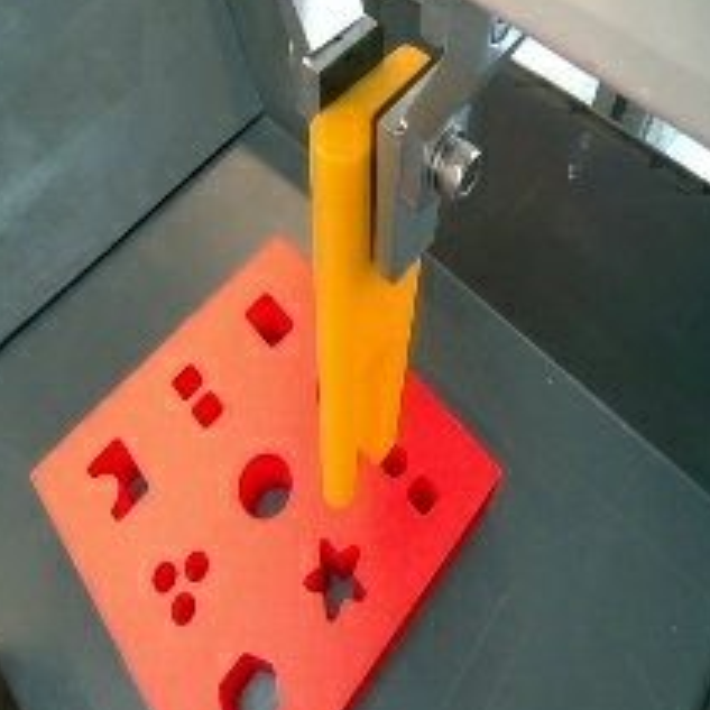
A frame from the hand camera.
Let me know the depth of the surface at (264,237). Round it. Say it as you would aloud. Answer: fifty centimetres
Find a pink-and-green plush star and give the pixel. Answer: not in this picture
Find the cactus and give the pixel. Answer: no cactus in this image
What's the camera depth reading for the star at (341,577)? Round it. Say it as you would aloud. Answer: thirty-six centimetres
